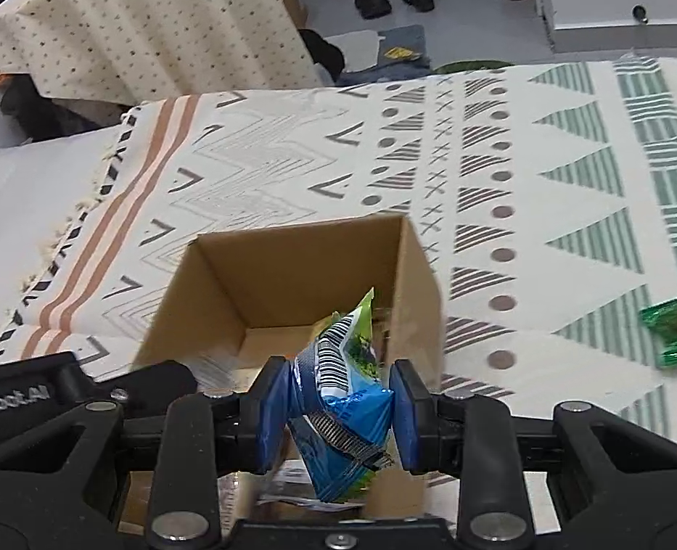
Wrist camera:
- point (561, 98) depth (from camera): 511 mm
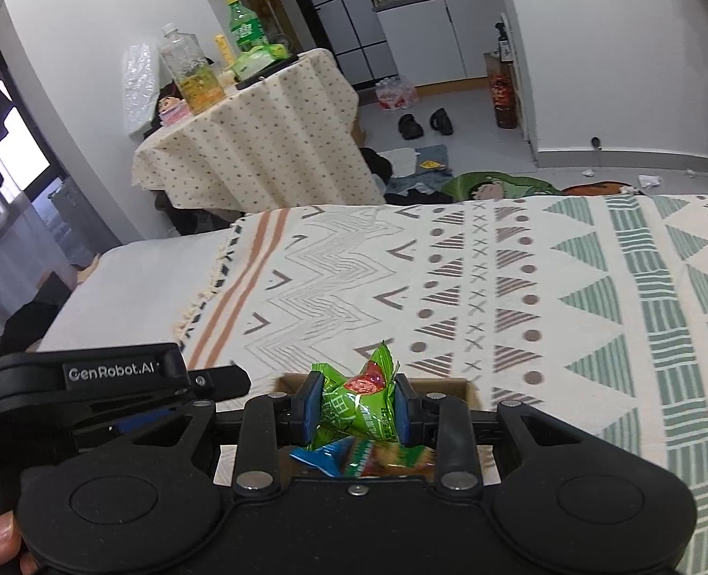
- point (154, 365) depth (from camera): 110 mm
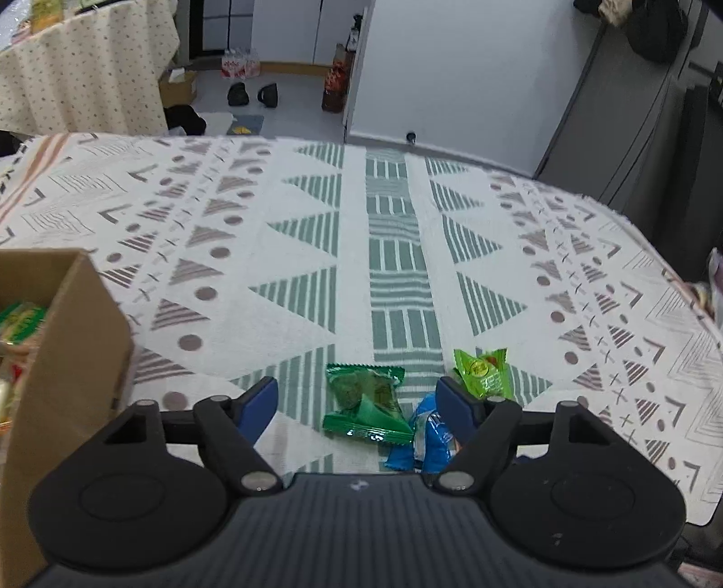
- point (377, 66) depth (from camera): 1078 mm
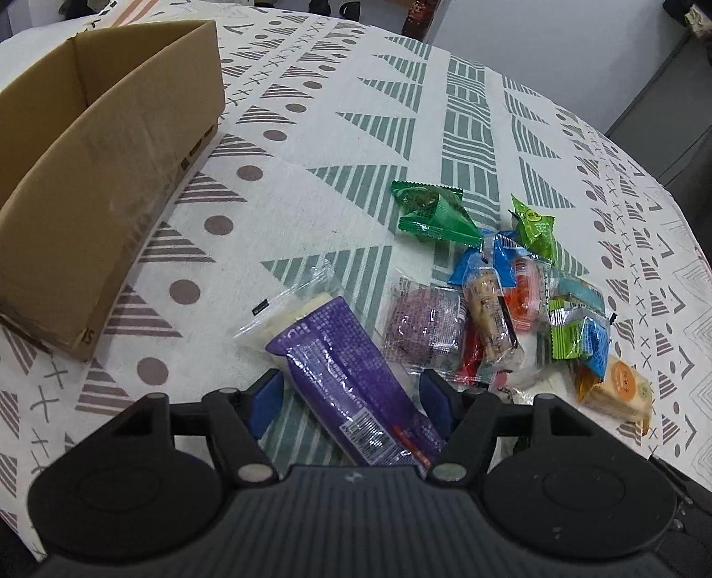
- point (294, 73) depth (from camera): 281 mm
